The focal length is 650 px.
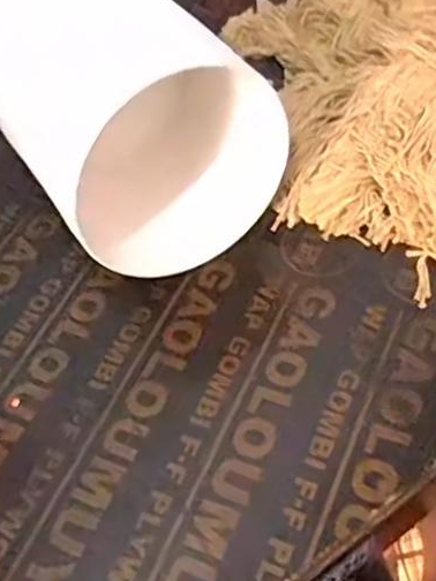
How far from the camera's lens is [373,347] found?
45.1cm

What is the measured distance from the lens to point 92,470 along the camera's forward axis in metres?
0.433

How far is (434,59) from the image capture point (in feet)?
1.768

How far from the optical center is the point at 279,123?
46.3 centimetres

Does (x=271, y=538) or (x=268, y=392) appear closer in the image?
(x=271, y=538)

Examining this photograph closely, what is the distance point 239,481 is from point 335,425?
71 millimetres

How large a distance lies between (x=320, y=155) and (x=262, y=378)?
20.1 cm

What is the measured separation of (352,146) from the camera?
52.7cm

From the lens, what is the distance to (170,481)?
1.373 feet

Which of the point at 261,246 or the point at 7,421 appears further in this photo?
the point at 261,246

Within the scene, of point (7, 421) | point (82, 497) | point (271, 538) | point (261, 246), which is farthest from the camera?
point (261, 246)

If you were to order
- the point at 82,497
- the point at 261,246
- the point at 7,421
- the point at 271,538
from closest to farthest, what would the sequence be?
the point at 271,538, the point at 82,497, the point at 7,421, the point at 261,246

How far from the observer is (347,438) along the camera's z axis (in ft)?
1.352

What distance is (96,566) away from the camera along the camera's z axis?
39.4 cm

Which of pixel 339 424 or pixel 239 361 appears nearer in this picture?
pixel 339 424

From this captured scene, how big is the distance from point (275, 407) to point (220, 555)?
102 millimetres

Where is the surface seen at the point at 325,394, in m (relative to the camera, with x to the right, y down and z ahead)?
(0.074, 0.071, 0.435)

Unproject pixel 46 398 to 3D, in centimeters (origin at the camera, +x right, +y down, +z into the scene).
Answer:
(-11.9, 7.7, 47.3)

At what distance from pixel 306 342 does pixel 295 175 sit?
0.501 ft

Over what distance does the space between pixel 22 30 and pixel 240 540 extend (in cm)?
40.3

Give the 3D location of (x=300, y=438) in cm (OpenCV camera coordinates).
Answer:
(5.4, 9.7, 42.0)

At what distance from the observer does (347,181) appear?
521 millimetres

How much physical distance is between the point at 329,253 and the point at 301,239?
2.6 centimetres
